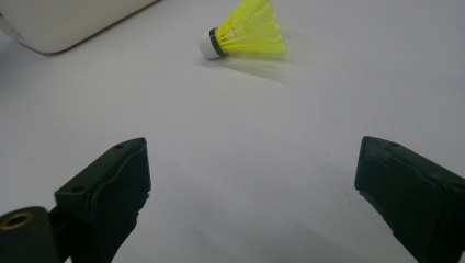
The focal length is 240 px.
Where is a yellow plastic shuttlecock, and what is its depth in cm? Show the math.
Position in the image: (247, 34)
Opposite edges: (208, 31), (277, 25)
Apparent span = √((277 - 208)² + (31 - 25)²) = 69 px
True span ≈ 6.6 cm
Distance = focal length · true span / apparent span = 240 · 6.6 / 69 = 23.0 cm
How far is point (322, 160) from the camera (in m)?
0.15
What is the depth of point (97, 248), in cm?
6.0
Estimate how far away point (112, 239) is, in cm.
6.6
